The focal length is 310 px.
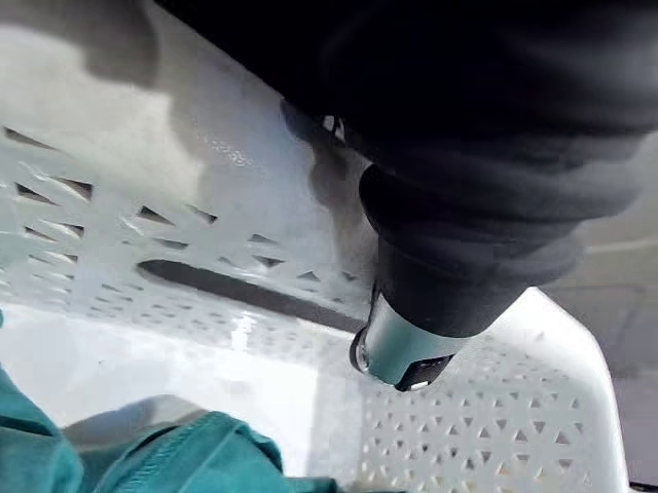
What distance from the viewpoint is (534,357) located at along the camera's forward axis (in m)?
0.154

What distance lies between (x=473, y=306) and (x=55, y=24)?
0.306 feet

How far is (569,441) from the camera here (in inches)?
6.14

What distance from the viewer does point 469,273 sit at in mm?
64

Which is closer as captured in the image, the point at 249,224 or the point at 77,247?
the point at 249,224

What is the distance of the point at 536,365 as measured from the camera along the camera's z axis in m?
0.157

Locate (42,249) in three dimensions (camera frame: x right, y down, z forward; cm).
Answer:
(-9.6, -0.3, 10.2)

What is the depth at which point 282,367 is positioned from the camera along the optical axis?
0.259m

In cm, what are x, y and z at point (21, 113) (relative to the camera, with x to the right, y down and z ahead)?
(-5.7, -2.6, 5.5)

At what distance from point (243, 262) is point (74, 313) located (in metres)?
0.145

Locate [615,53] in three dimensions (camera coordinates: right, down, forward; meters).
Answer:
(0.033, -0.024, 0.036)

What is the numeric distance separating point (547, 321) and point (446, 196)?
12.6 centimetres

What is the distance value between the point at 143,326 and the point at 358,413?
18.6 cm

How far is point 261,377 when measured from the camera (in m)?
0.254

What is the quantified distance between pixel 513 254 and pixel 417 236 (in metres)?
0.018

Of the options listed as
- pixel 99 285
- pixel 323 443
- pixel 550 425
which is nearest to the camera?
pixel 99 285

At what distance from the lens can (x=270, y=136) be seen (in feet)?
0.227

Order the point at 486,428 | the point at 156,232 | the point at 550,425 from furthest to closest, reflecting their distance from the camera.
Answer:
the point at 486,428
the point at 550,425
the point at 156,232

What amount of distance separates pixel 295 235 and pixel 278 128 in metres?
0.025

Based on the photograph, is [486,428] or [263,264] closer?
[263,264]

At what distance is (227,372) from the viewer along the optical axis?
24.1 centimetres

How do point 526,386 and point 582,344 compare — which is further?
point 526,386

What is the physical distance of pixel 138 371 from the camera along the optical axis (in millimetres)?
207
